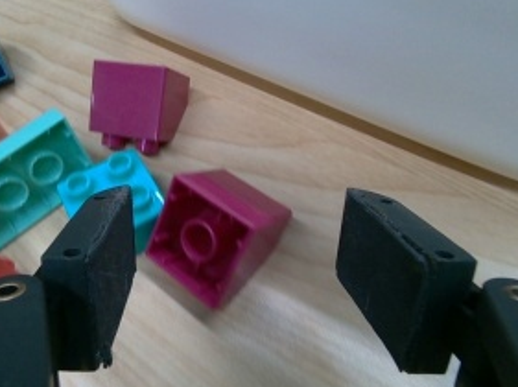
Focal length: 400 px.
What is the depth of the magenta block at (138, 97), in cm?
15.4
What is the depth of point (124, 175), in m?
0.14
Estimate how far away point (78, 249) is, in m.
0.07
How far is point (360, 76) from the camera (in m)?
0.14
